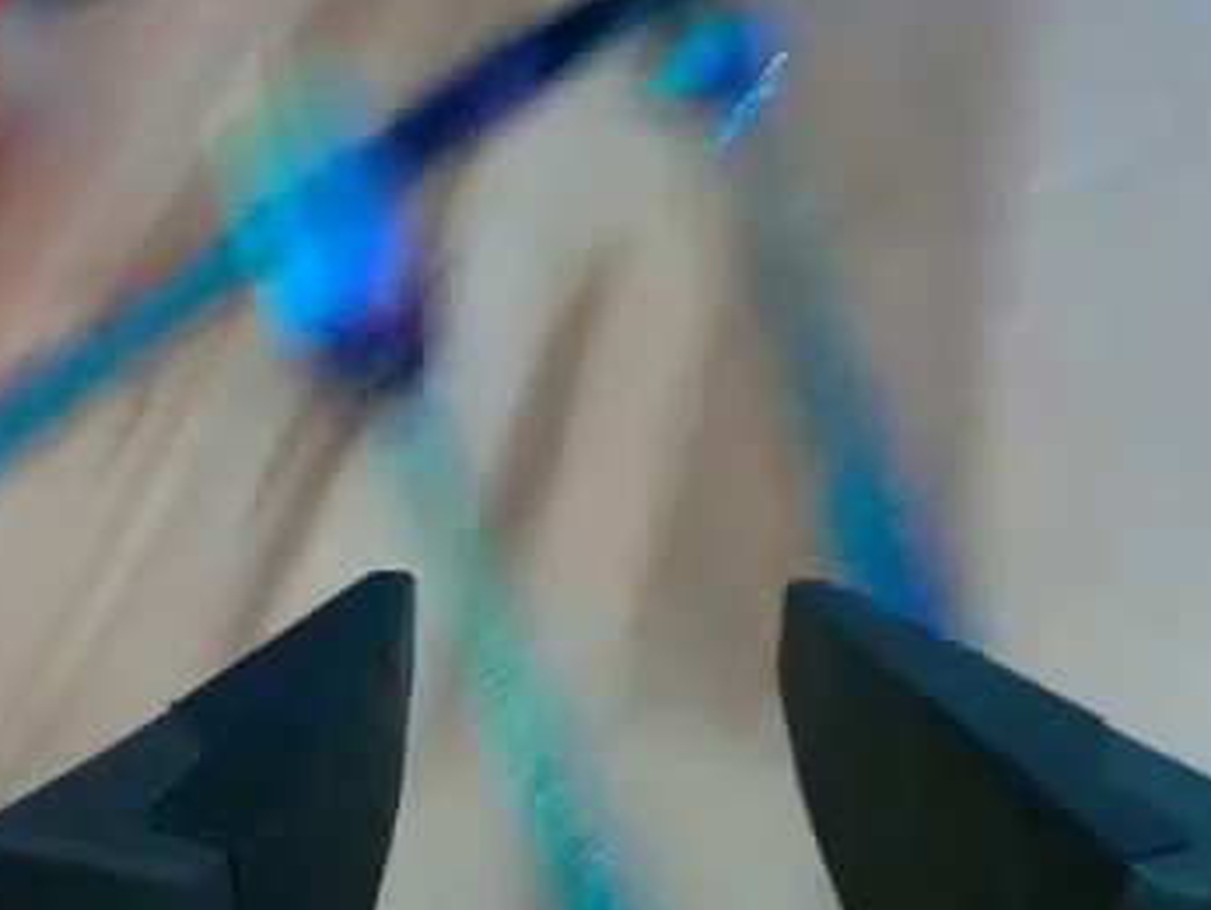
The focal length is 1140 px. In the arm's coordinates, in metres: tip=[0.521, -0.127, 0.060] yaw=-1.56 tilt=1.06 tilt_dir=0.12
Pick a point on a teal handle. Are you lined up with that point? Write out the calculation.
Teal handle: pixel (533, 747)
Where the gripper would land, going straight down: (641, 833)
Gap right in the picture: about -0.014 m
Gap up in the picture: about 0.013 m
Picture right, in the arm's axes = (cos(yaw), sin(yaw)) = (cos(-1.56), sin(-1.56)) = (0.011, -1.000)
Picture up, in the arm's axes = (-sin(yaw), cos(yaw)) = (1.000, 0.011)
Move = gap right * picture right + gap up * picture up = -0.014 * (0.011, -1.000) + 0.013 * (1.000, 0.011) = (0.013, 0.014) m
New position = tip + move = (0.521, -0.127) + (0.013, 0.014) = (0.534, -0.113) m
Distance to move = sqrt(0.013^2 + 0.014^2) = 0.019 m
Lined up (within 0.02 m)? 0.019 < 0.02, so yes
